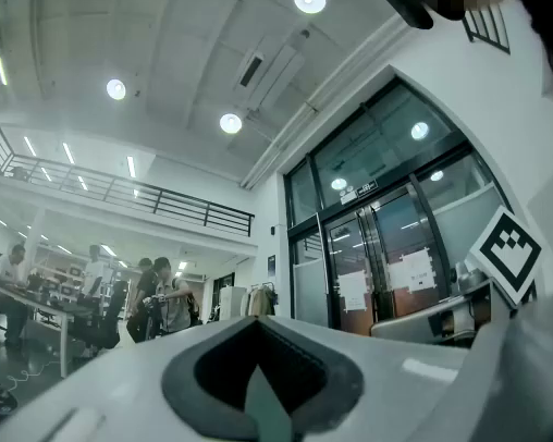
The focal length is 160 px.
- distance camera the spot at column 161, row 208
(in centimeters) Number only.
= 304.5
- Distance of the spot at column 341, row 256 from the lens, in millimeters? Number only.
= 2337
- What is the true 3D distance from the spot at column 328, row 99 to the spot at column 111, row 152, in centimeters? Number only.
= 613.4
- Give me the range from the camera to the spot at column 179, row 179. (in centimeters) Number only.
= 360.3
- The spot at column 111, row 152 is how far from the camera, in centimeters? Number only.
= 345.0
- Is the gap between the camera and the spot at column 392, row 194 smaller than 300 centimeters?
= yes
